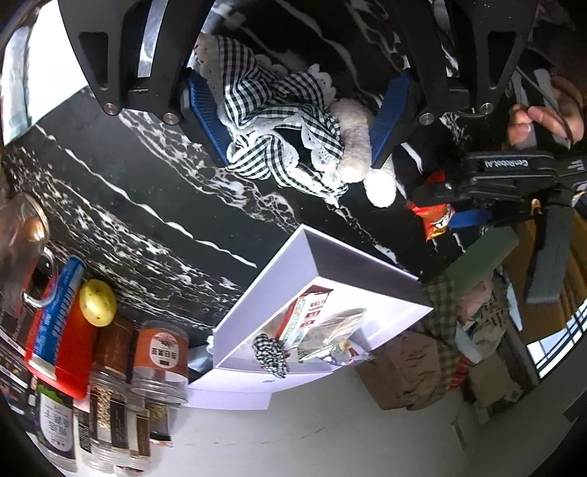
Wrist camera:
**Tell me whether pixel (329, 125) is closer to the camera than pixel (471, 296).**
yes

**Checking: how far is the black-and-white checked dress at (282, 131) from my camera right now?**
3.8 inches

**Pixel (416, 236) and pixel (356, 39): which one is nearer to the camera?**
pixel (356, 39)

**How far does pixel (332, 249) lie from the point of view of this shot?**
7.9 inches

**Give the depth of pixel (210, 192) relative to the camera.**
6.4 inches

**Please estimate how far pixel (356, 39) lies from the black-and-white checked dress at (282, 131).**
3.7 inches

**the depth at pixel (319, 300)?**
10.1 inches

